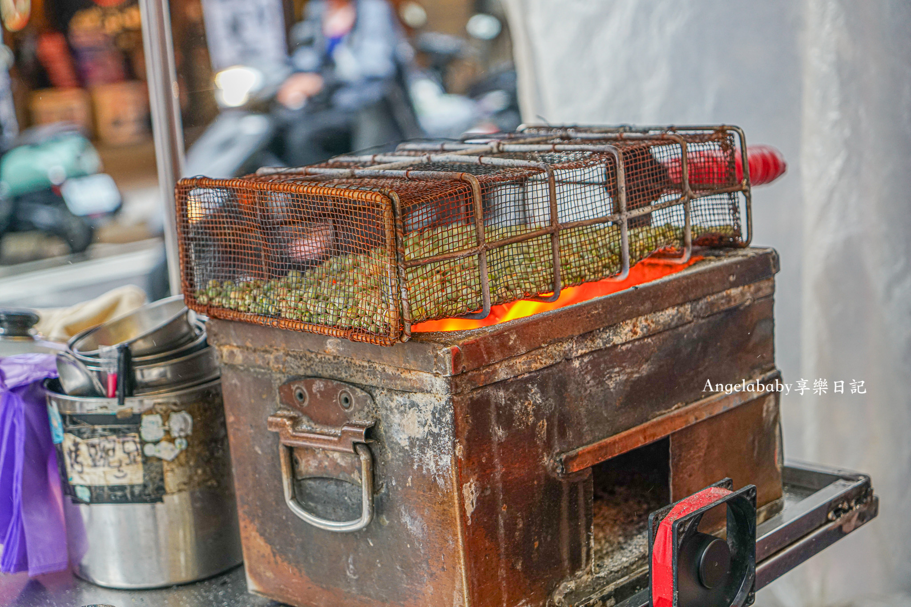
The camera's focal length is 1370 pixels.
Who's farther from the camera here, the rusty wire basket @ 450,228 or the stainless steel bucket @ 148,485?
The stainless steel bucket.

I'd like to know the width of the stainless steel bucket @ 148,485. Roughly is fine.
Roughly 0.2 m.

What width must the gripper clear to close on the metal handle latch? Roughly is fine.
Roughly 0.1 m.

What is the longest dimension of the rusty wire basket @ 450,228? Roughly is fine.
Roughly 0.5 m.

